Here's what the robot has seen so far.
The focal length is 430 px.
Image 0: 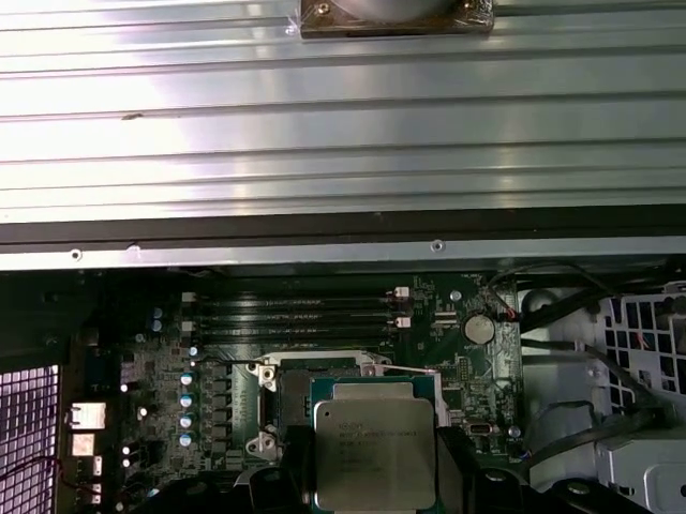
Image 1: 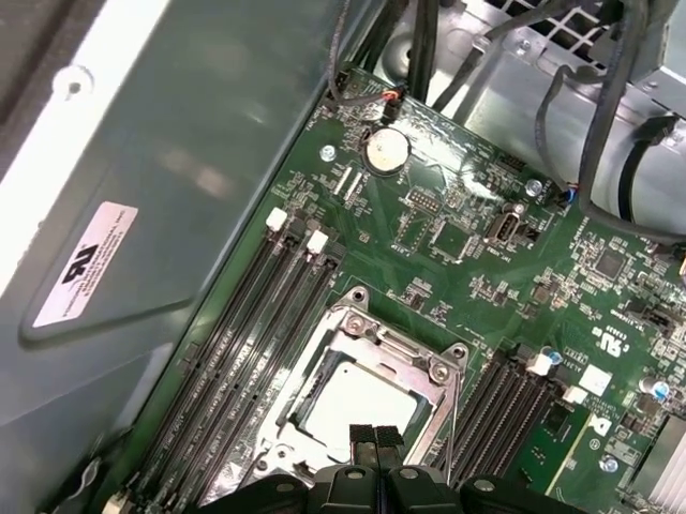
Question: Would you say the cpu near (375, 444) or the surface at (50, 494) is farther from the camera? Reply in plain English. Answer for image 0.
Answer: Of the cpu near (375, 444) and the surface at (50, 494), the more remote from the camera is the surface at (50, 494).

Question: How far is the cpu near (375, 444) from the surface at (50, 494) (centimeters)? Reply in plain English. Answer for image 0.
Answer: Taking depth into account, the cpu near (375, 444) and the surface at (50, 494) are 23.5cm apart.

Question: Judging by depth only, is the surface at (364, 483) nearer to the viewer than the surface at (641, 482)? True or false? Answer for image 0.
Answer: true

